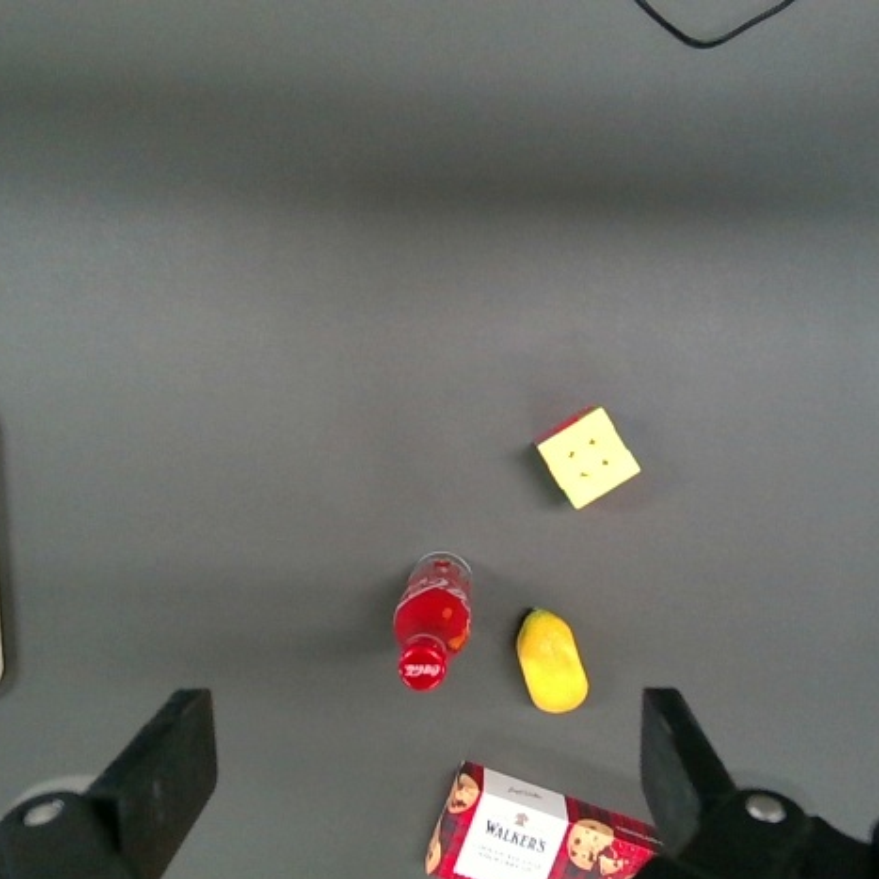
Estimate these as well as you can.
From the yellow lemon near (x=556, y=678), the spot where the red cap near (x=426, y=659) is lies, in the camera's frame, 93 millimetres left, 55 millimetres up and 142 millimetres back.
camera-frame move from the bottle near (x=433, y=607) to the yellow lemon near (x=556, y=678): 91 millimetres right, 75 millimetres down and 89 millimetres forward
